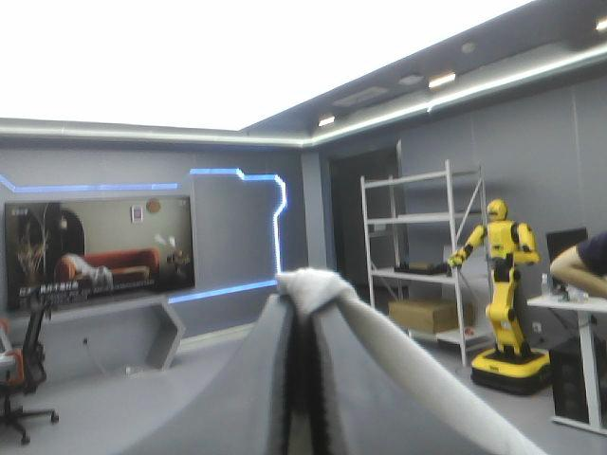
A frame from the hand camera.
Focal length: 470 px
Operator: how about the surface at (31, 335), is it farther than 2 m from the camera
(Y/N)
Robot: Y
Operator: How much farther into the scene does the surface at (236, 235) lie than the surface at (104, 405)? [meters]
Robot: 1.22
Operator: Which is farther out, the surface at (166, 396) or the surface at (201, 289)?
Robot: surface at (201, 289)
Operator: What distance separates the surface at (548, 123) from the camera? [meters]
Robot: 3.72
Operator: Is the surface at (140, 144) out past 2 m from the camera? (Y/N)
Robot: Y
